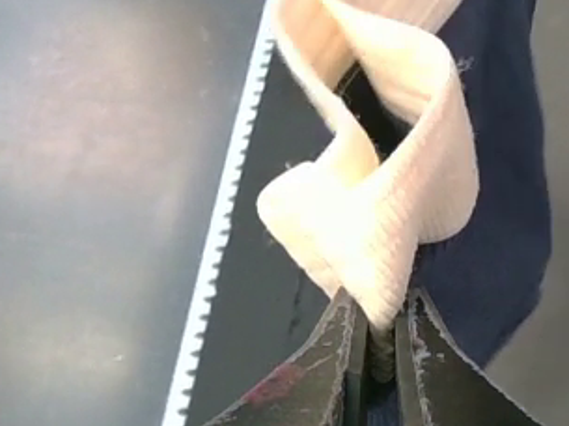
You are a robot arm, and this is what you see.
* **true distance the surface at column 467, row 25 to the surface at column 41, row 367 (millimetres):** 390
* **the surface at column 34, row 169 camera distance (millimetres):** 542
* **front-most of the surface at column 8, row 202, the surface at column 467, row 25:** surface at column 467, row 25
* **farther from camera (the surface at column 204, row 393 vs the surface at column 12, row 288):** surface at column 12, row 288
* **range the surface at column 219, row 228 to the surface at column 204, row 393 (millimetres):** 101
